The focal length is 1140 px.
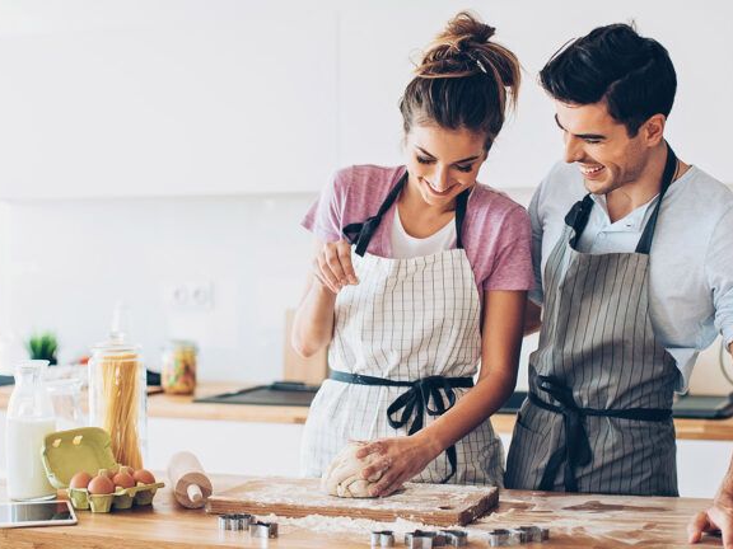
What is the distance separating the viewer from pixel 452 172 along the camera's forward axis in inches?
76.8

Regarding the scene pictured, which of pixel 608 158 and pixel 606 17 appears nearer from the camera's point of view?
pixel 608 158

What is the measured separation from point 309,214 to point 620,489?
30.9 inches

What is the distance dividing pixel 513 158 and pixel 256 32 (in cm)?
86

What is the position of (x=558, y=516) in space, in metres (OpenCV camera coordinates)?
(0.29, 0.36, 1.69)

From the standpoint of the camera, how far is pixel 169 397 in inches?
138

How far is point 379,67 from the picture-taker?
325 cm

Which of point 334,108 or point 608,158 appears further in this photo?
point 334,108

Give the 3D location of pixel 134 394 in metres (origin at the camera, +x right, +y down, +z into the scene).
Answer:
(-0.40, 0.21, 1.94)

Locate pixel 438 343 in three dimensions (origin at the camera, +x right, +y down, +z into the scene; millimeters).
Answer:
(130, 125, 2045)

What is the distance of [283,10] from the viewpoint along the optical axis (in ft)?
12.4

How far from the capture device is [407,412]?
6.61ft

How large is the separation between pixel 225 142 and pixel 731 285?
1920mm

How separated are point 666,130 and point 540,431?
1.22 m

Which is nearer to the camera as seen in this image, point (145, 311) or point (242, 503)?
point (242, 503)

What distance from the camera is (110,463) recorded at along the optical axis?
1.87 metres

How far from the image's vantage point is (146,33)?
3.49 meters

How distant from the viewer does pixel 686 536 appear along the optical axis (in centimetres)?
157

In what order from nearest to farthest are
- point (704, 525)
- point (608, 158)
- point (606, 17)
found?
point (704, 525) → point (608, 158) → point (606, 17)

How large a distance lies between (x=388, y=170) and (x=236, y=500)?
0.74 meters

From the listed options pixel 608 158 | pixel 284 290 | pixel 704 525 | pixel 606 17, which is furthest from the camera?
pixel 284 290

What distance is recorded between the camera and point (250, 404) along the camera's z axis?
3.26 m

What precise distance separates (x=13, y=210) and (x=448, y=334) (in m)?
2.59
